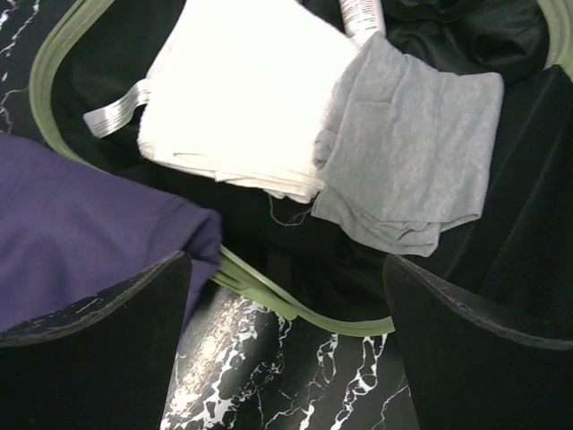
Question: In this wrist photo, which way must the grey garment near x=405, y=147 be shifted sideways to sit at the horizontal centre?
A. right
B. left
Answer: B.

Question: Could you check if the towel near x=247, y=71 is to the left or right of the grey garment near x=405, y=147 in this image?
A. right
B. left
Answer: B.

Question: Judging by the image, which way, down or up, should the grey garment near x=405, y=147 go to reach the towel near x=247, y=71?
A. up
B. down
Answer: A.

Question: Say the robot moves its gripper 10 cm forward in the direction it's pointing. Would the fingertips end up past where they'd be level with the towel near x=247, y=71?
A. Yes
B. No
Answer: B.

